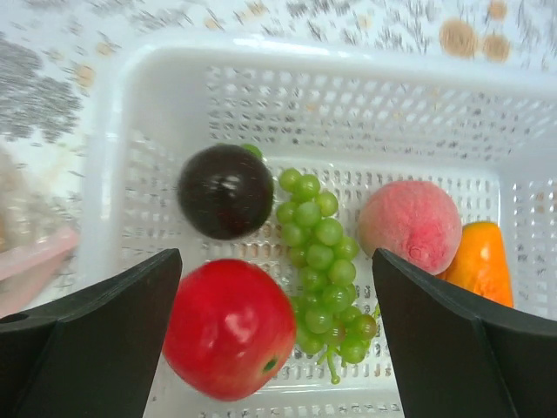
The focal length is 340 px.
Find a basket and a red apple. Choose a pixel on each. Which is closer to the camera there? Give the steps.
Basket: pixel (366, 119), depth ≈ 23.7 cm
Red apple: pixel (231, 334), depth ≈ 18.3 cm
Depths: 18.3 < 23.7
Closer: red apple
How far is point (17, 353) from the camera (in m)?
0.057
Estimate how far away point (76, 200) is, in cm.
25.8
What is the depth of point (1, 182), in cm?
25.1
